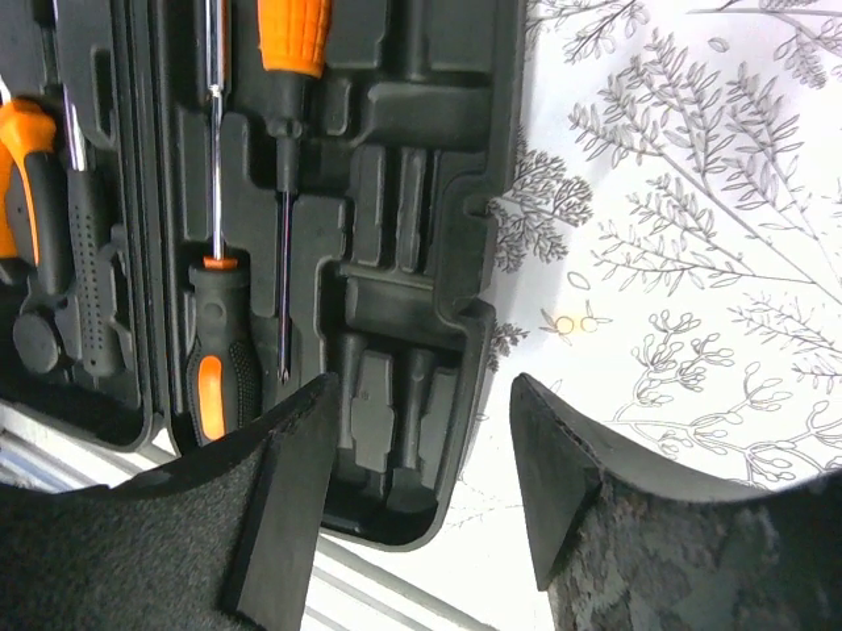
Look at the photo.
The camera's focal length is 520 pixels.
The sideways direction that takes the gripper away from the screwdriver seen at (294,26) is right.
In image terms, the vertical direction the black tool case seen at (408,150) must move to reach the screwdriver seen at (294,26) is up.
